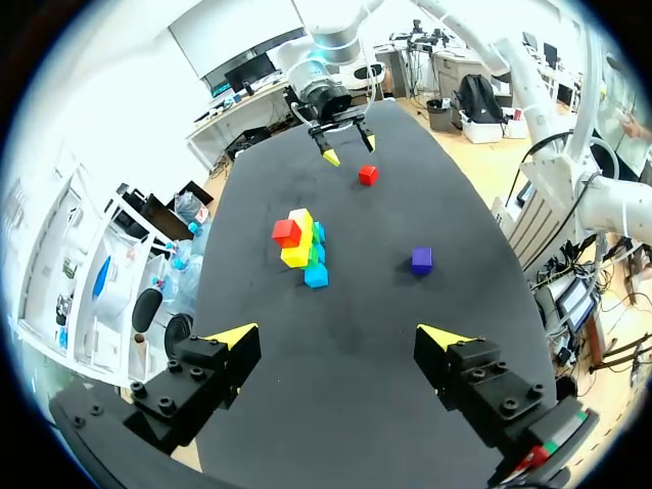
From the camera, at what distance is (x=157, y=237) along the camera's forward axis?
4.282 feet

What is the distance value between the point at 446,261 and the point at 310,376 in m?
0.285

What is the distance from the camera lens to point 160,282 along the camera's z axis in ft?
3.678

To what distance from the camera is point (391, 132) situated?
54.8 cm

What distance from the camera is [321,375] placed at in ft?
0.930

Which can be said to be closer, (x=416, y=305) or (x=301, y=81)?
(x=416, y=305)

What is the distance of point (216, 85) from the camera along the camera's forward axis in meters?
2.341

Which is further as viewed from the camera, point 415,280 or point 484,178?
point 484,178

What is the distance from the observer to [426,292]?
0.978ft

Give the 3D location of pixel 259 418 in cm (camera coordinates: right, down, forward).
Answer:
(-12.0, 29.6, 26.5)

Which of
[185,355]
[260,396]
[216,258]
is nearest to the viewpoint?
[185,355]

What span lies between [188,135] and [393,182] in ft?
9.775

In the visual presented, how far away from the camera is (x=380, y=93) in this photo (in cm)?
208.1

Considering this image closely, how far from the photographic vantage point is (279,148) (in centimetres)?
70.5

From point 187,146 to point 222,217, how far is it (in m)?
2.639

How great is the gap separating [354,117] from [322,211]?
0.232 metres

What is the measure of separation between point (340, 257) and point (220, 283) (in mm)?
292

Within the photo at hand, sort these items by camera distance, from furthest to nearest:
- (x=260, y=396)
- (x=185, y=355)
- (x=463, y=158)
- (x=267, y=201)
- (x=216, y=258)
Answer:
1. (x=463, y=158)
2. (x=267, y=201)
3. (x=216, y=258)
4. (x=260, y=396)
5. (x=185, y=355)

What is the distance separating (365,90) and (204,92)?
8.369 feet

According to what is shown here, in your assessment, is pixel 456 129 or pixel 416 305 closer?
pixel 416 305

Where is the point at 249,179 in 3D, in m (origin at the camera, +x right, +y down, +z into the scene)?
(-0.252, -0.214, 0.656)

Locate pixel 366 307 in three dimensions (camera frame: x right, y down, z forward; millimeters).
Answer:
(62, 98, 320)

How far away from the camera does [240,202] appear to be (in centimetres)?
60.2
